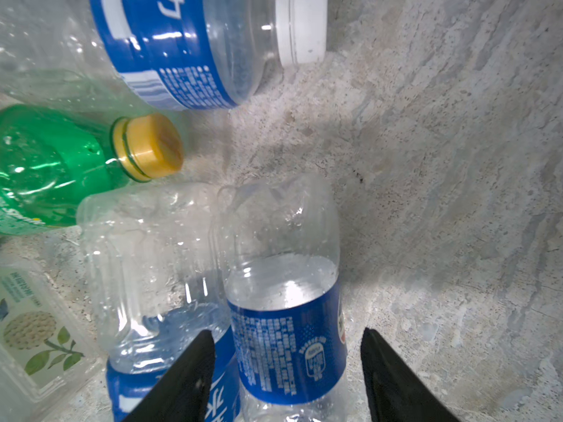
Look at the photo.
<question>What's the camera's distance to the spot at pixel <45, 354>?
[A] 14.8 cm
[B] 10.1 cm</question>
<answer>[A] 14.8 cm</answer>
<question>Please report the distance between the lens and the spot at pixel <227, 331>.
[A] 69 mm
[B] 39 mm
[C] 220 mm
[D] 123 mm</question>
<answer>[D] 123 mm</answer>
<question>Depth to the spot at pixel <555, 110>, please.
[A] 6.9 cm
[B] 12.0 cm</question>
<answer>[B] 12.0 cm</answer>
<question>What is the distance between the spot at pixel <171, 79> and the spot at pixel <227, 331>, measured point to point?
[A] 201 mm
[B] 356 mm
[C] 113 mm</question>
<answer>[C] 113 mm</answer>
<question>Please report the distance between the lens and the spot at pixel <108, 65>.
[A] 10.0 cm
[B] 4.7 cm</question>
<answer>[A] 10.0 cm</answer>
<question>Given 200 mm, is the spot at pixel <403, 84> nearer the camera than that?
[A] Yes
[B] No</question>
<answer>[A] Yes</answer>
